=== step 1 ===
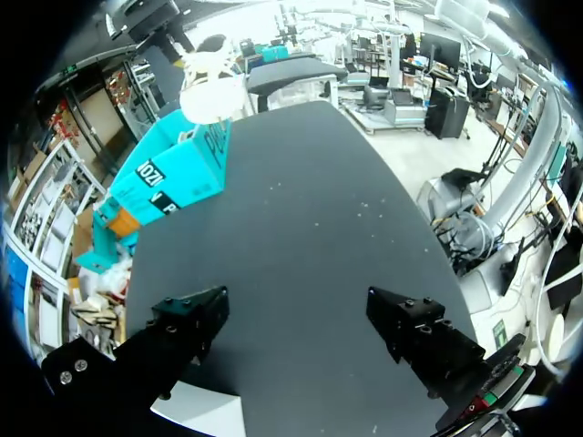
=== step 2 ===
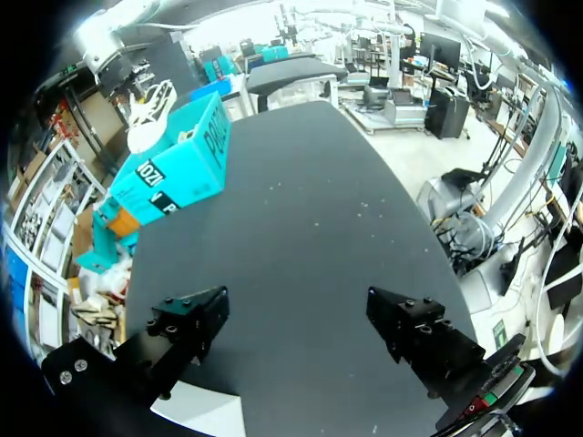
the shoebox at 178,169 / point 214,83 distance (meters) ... 1.220
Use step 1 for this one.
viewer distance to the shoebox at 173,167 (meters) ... 0.332
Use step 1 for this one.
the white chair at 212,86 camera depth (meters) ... 0.190
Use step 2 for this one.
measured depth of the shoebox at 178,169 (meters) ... 0.341
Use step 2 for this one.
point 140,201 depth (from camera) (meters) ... 0.360
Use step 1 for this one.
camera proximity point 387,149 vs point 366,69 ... point 387,149
